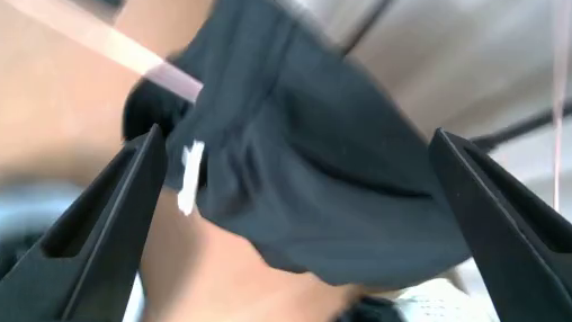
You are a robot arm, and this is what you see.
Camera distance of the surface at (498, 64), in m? The camera is 0.688m from the surface at (498, 64).
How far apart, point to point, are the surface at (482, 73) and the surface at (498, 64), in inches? 1.5in
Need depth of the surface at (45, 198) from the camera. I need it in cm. Somewhere near 86.3cm.
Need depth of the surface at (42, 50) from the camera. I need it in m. Its depth is about 1.197m.
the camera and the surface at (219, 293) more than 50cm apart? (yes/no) yes
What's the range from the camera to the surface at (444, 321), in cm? Depth: 112.9cm.
